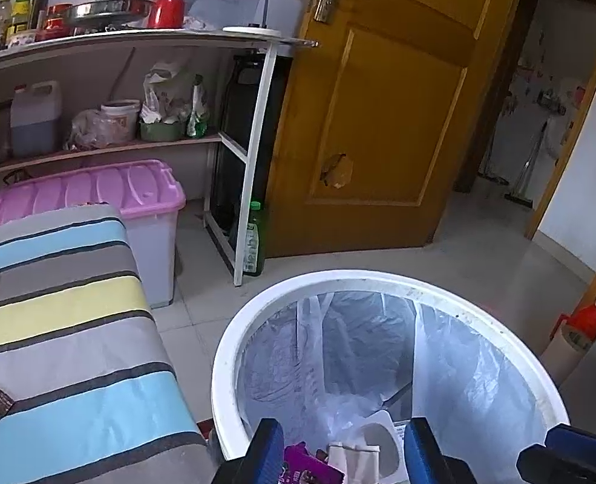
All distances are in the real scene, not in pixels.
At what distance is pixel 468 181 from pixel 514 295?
1487 mm

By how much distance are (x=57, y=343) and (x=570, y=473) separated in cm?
28.6

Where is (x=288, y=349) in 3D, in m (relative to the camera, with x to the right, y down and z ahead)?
(-0.008, 0.083, 0.281)

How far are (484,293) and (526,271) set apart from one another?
554 mm

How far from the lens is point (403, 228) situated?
1.51 meters

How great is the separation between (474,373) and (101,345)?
0.29m

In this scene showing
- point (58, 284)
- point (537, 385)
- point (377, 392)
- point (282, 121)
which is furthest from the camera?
point (282, 121)

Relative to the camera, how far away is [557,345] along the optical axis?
78.7cm

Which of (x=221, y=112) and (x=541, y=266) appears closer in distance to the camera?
(x=221, y=112)

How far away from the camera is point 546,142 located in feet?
9.79

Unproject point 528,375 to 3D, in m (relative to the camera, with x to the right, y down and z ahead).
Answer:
(0.178, 0.096, 0.233)

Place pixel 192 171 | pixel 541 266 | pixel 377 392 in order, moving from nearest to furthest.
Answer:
pixel 377 392 → pixel 192 171 → pixel 541 266

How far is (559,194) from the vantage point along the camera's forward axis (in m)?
1.99

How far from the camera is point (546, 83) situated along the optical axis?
8.715 ft

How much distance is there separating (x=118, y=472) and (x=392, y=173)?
1330mm

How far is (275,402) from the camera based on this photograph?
26.9cm

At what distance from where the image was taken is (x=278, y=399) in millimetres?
273

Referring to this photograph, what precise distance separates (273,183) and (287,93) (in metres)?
0.29

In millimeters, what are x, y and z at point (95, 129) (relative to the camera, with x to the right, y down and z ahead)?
(-588, -358, 939)

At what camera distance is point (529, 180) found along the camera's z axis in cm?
317.6

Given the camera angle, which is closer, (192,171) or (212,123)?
(212,123)

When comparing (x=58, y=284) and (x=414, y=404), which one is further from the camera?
(x=414, y=404)

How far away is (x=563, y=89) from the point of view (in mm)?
2676
